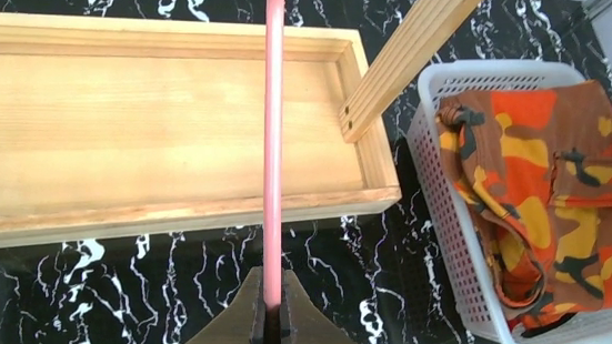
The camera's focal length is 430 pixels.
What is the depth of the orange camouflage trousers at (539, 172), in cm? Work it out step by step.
Actual span ≈ 25.3 cm
Opposite edges: (512, 91), (585, 309)
Span in pixels = √((585 − 512)² + (309 − 91)²) = 230 px
Distance = focal length × actual span / span in pixels = 430 × 25.3 / 230 = 47.3 cm
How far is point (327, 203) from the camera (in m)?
0.48
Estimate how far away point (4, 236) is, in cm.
39.5
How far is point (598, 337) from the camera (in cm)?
45.2
